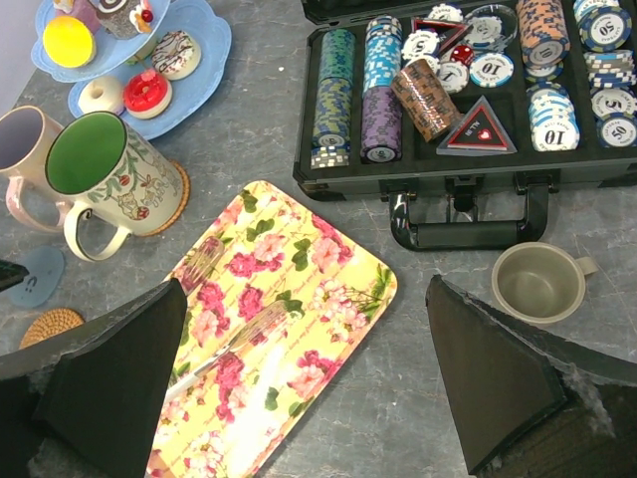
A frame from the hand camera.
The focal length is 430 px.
For a person standing where the camera is and facing the same way, which hand, right or left, is nearer to the green-lined mug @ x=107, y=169?
(A) right
(B) left
B
Judged from the camera's view, is the sentence 'the green-lined mug is not on the gripper's right' true or false?
(A) true
(B) false
A
